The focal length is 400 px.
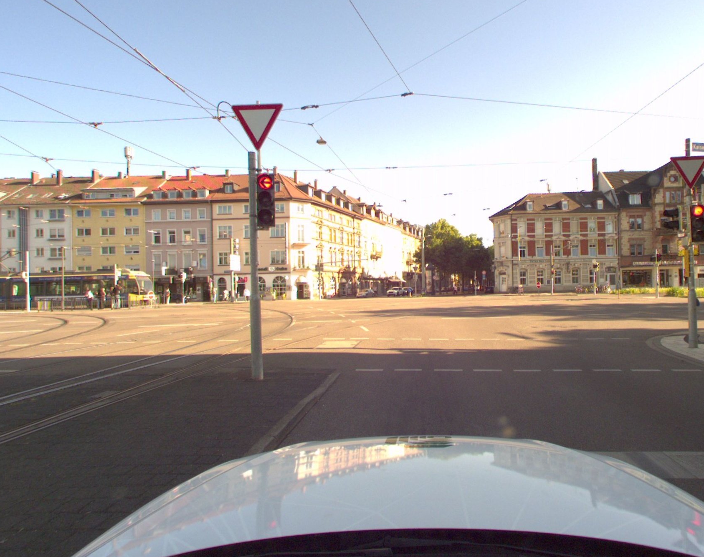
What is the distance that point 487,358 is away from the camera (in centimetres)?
762

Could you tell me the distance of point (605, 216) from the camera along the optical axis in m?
52.5

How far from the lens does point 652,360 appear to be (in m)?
7.00

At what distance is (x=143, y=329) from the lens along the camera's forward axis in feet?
51.8

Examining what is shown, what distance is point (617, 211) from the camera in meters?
51.6

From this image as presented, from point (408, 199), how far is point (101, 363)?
14.4m

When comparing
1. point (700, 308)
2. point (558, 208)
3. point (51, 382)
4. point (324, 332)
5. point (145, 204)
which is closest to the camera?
point (51, 382)

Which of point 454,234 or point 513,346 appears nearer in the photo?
point 513,346

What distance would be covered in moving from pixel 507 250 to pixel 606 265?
14067mm

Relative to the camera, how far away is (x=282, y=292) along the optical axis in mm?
64087

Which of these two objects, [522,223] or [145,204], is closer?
[522,223]

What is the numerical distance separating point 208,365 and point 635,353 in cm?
848

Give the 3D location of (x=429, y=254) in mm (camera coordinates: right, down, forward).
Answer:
(13427, -3992, 67207)

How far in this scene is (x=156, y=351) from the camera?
32.7ft

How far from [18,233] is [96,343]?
6835cm

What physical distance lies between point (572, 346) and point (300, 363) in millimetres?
6051

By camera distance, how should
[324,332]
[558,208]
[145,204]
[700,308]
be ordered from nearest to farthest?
[324,332], [700,308], [558,208], [145,204]

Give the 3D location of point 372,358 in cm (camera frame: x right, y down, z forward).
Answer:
(46, 158, 818)

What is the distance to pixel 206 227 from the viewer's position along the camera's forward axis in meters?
62.2

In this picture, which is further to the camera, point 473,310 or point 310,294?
point 310,294

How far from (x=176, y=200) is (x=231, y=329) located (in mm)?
53218

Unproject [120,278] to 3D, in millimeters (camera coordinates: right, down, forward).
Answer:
(-19960, 25, 39292)

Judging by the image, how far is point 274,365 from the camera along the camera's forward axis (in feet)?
25.2
